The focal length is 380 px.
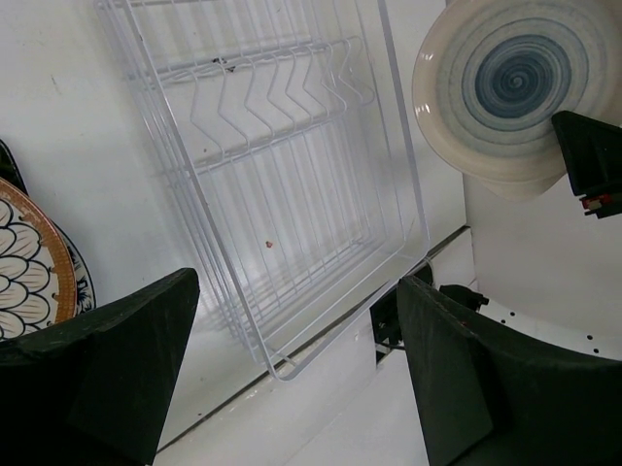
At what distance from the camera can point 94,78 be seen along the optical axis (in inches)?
13.52

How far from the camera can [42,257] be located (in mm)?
282

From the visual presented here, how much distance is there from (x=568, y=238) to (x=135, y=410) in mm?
858

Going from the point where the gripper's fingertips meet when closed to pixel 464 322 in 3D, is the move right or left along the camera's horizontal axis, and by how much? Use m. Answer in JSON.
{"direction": "right", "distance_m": 0.043}

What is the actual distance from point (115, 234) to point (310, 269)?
0.27m

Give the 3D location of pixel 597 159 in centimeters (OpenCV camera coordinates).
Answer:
(23.9, -6.4, 31.6)

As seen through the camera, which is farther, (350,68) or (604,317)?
(604,317)

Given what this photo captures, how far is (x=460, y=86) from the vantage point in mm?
363

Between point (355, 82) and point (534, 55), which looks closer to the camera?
point (534, 55)

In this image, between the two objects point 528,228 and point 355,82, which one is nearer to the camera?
point 355,82

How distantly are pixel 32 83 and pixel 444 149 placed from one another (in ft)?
1.23

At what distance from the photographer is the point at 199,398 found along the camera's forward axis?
445 millimetres

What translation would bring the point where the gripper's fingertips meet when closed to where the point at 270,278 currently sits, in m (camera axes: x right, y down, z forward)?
(-0.047, 0.038, 0.352)

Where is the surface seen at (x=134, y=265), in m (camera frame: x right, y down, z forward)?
(-0.177, 0.029, 0.381)

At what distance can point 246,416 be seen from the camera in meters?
0.49

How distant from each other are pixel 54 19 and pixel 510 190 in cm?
43.4

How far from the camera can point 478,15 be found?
1.079 feet

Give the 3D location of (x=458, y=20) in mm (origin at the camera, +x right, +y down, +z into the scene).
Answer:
(131, -193, 337)

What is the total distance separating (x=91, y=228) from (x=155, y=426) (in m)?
0.29

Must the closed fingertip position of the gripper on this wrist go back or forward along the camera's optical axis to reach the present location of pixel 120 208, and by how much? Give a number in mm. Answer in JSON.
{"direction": "forward", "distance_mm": 218}

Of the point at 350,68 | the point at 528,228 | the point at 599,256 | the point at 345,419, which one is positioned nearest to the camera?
the point at 350,68

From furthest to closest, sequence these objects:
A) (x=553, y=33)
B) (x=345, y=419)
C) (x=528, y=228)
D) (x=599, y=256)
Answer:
(x=528, y=228) → (x=599, y=256) → (x=345, y=419) → (x=553, y=33)

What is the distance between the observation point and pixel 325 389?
59.2 cm

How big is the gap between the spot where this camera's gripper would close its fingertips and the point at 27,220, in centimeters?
23.6

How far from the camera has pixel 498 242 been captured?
0.86 meters

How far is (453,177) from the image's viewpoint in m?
0.83

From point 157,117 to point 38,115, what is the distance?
10.2 centimetres
